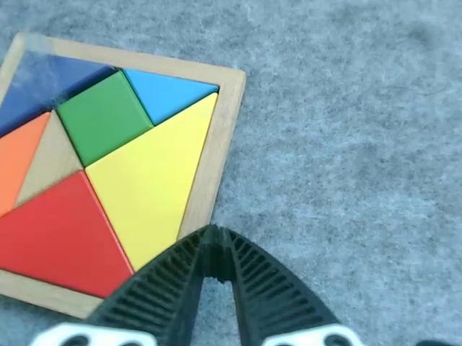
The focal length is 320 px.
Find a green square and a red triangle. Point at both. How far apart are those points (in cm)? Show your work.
Green square: pixel (105, 117), depth ≈ 14.7 cm
Red triangle: pixel (58, 239), depth ≈ 13.6 cm
Offset in the image plane ≈ 5.5 cm
Depth offset = 14.7 − 13.6 = 1.1 cm
Straight-line distance = √(offset in the image plane² + depth offset²) = √(5.5² + 1.1²) = 5.6 cm
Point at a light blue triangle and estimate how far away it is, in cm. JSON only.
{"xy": [164, 95], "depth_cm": 14.9}
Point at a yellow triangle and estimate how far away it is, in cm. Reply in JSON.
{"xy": [141, 182], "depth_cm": 13.9}
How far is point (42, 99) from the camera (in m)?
0.15
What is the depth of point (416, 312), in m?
0.13
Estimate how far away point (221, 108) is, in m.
0.15
